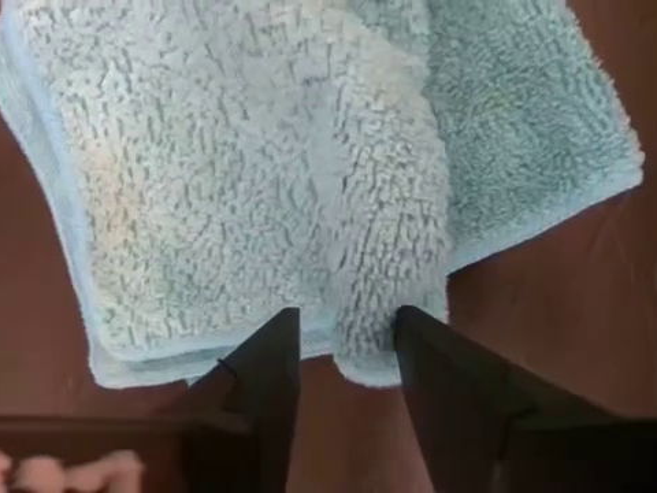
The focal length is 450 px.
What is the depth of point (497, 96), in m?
0.131
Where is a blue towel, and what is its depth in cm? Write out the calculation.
Location: (277, 165)
Opposite edges: (45, 194), (615, 194)
Span in pixels = 615 - 45 = 570 px
Real span: about 18.1 cm
Distance from the camera = focal length * real span / span in pixels = 450 * 18.1 / 570 = 14.3 cm
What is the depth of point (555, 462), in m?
0.049
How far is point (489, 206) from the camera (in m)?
0.136
